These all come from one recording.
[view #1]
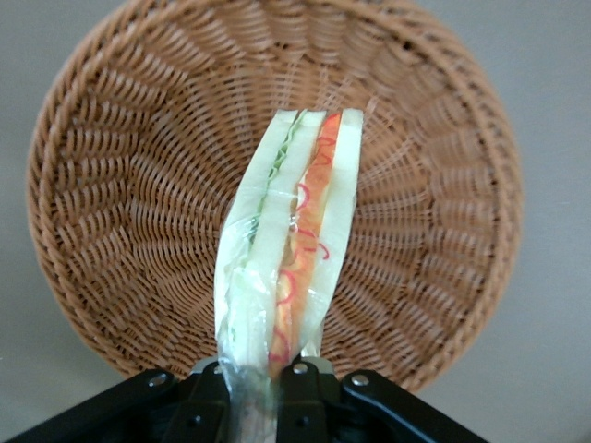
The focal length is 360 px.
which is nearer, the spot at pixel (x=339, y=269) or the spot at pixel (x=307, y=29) the spot at pixel (x=339, y=269)
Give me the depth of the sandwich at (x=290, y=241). roughly 13.8 centimetres
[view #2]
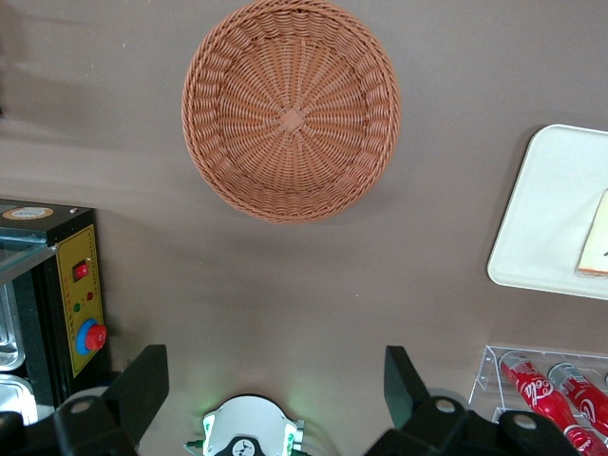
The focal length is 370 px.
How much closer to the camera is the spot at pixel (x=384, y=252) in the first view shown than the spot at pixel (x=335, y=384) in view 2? 45.3 centimetres
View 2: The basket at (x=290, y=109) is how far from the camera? roughly 52.8 centimetres
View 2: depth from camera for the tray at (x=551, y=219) roughly 58.9 centimetres
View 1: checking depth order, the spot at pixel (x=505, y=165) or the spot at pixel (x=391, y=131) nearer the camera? the spot at pixel (x=505, y=165)
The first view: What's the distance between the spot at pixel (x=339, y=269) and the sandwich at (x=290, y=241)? roughly 2.2 centimetres
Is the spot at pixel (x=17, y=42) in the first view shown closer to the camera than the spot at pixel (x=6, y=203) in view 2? yes
